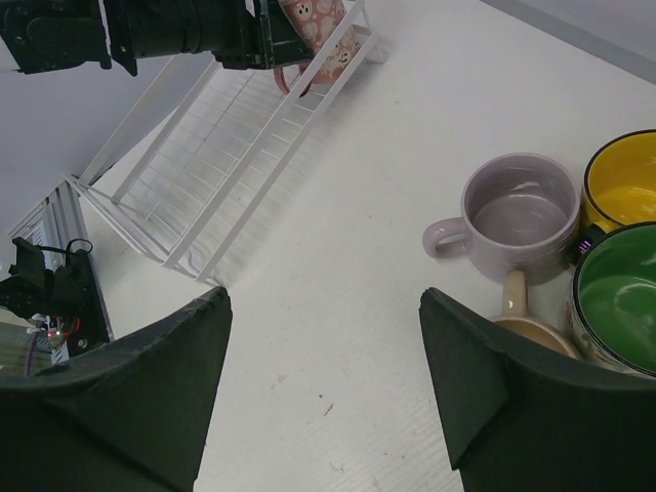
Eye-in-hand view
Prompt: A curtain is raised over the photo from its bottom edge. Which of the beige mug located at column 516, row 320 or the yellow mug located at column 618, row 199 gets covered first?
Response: the beige mug

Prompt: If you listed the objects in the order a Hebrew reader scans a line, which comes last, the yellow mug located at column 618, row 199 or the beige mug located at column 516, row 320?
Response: the beige mug

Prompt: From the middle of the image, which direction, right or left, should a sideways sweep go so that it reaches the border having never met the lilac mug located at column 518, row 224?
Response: left

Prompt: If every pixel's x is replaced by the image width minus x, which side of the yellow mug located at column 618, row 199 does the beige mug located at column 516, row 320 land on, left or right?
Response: right

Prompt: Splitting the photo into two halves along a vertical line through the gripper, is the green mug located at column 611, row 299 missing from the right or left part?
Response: left

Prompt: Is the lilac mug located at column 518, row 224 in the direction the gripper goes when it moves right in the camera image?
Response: yes

